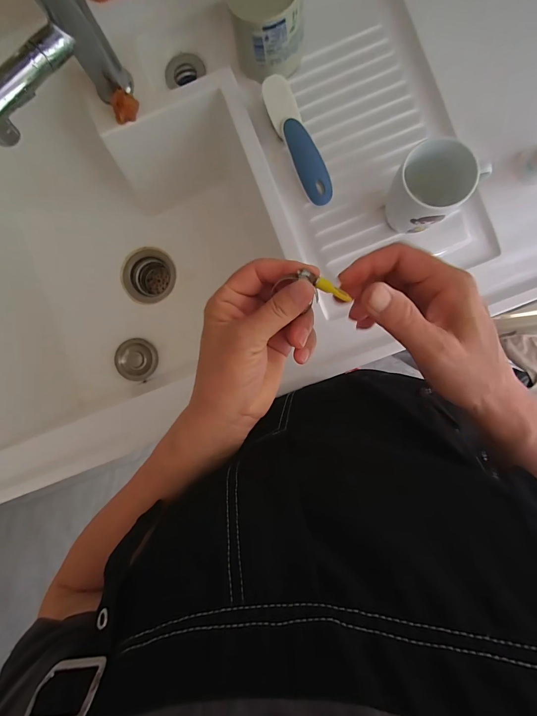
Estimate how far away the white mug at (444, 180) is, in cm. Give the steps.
Edges: (465, 145), (391, 229)
Physical size across the view ≈ 13.4 cm
Size in the image = √((465 − 391)² + (229 − 145)²) = 112 px
Focal length ≈ 330 px
Depth = focal length × physical size / size in the image = 330 × 13.4 / 112 = 39.5 cm
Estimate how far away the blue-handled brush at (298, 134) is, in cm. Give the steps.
Edges: (268, 76), (325, 204)
Physical size across the view ≈ 18.8 cm
Size in the image = √((325 − 268)² + (204 − 76)²) = 140 px
Depth = focal length × physical size / size in the image = 330 × 18.8 / 140 = 44.3 cm
